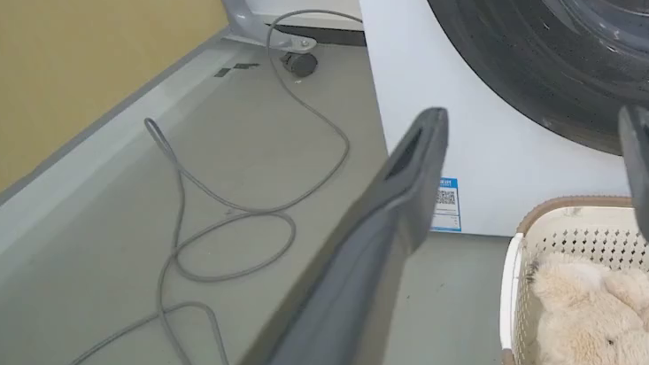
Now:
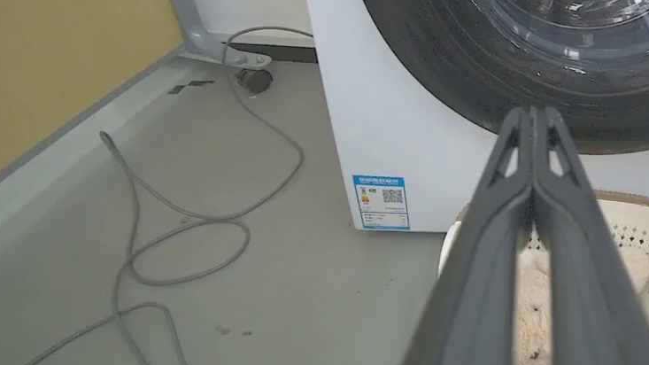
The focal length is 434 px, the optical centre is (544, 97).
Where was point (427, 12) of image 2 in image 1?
[493, 0]
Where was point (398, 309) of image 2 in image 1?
[450, 319]
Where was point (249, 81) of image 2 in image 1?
[294, 64]
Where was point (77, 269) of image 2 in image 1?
[123, 261]
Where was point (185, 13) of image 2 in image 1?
out of view
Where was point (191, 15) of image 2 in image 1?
out of view
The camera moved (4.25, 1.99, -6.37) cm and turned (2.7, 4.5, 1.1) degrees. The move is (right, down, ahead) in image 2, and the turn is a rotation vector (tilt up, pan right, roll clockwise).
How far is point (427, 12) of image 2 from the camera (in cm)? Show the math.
In image 1: (493, 0)
Lens distortion: small
With the camera's turn undone = (493, 0) rotated by (-2.7, -4.5, -1.1) degrees = (457, 22)
Shift in x = 457 − 427 = 30 px
Pixels from centre = 457 − 544 = -87 px
Depth = (focal length × move right − pixels from centre × move ahead) / shift = (434 × 4.25 − (-87) × (-6.37)) / 30 = (1844.5 − 554.19) / 30 = 1290.31 / 30 = 43.0 cm
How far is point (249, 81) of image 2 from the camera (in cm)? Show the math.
In image 1: (294, 64)
Lens distortion: small
With the camera's turn undone = (294, 64) rotated by (-2.7, -4.5, -1.1) degrees = (247, 89)
Shift in y = 89 − 81 = 8 px, too small to triangulate
Estimated depth ≈ 94.5 cm
